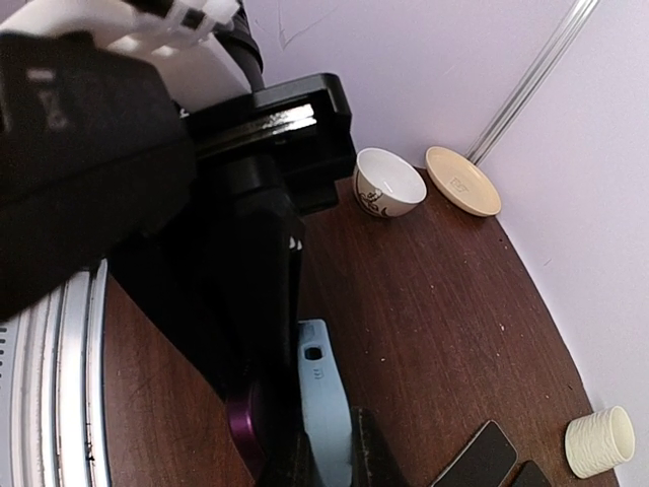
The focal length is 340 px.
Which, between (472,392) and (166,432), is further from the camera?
(472,392)

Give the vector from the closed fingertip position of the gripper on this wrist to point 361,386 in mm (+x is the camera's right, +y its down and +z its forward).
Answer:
(32, 97, 244)

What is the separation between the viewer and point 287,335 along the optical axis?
94 mm

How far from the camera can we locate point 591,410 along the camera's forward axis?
444mm

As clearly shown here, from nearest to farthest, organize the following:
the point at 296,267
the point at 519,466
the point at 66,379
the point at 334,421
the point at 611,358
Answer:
the point at 334,421 < the point at 296,267 < the point at 66,379 < the point at 519,466 < the point at 611,358

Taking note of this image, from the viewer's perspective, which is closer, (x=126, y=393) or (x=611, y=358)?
(x=126, y=393)

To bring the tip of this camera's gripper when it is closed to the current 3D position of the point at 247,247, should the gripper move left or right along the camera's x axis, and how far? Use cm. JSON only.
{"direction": "left", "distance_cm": 2.2}

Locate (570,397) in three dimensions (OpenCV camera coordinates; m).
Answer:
(0.408, 0.264, 0.441)

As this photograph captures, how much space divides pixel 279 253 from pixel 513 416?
0.457 m

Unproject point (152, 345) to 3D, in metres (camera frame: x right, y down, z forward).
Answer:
(-0.162, 0.096, 0.278)

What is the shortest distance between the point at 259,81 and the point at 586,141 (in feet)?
2.240

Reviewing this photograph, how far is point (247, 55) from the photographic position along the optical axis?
109 mm

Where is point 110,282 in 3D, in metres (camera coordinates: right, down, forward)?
(-0.219, 0.042, 0.295)

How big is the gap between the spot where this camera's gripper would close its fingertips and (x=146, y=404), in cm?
23.4

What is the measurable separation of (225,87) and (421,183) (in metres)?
0.472

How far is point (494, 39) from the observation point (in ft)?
1.746

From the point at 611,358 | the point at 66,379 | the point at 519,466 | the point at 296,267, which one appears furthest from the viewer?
the point at 611,358

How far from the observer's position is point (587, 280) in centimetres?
52.0

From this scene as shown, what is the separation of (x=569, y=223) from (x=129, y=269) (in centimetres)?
71.2

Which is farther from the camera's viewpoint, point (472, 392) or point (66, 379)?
point (472, 392)

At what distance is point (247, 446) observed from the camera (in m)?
0.078

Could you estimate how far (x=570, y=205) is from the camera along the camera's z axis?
1.839 ft

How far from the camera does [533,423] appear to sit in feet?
1.253

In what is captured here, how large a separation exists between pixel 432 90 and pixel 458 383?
0.523 meters

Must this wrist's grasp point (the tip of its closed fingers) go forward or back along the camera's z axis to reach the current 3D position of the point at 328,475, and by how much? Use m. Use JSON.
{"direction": "back", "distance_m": 0.024}

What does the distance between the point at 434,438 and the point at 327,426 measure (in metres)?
0.324

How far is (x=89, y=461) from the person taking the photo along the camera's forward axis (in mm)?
190
